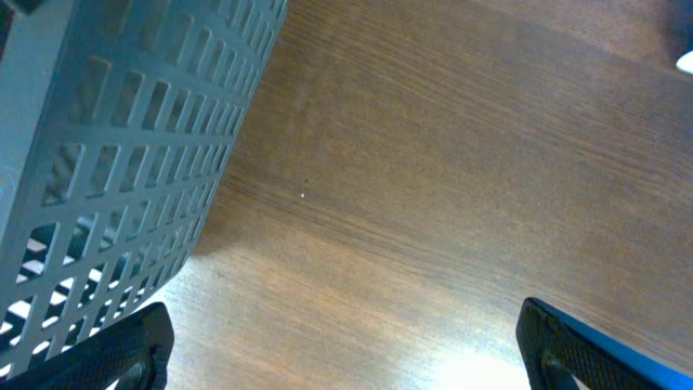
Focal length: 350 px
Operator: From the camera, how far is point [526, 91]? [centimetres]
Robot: Depth: 34.6 cm.
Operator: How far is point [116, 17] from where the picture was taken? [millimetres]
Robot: Around 130 mm.
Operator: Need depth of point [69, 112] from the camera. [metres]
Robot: I'd say 0.128 m.
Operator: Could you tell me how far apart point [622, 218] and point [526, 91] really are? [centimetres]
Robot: The distance is about 16.0 cm.
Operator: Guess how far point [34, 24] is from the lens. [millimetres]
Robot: About 109 mm from the camera.
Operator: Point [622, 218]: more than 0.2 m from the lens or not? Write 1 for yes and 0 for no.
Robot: 1
